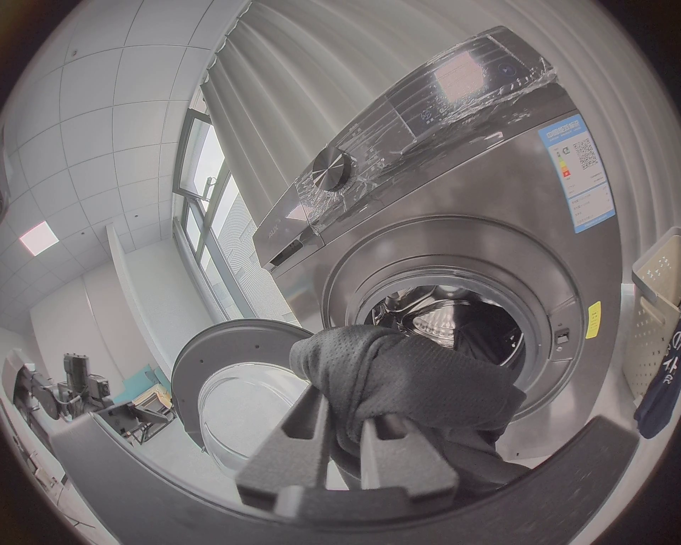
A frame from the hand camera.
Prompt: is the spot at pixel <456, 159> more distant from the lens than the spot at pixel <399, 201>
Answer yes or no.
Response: No

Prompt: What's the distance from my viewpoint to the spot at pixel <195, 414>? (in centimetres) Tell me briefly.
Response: That's 27.7 cm.

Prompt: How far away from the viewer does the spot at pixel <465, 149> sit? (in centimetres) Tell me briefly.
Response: Depth: 13.9 cm.

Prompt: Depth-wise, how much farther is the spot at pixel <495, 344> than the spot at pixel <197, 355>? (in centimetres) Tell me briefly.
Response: My estimate is 7.5 cm.

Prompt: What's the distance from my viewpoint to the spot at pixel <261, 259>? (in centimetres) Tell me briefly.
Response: Maybe 40.2 cm.

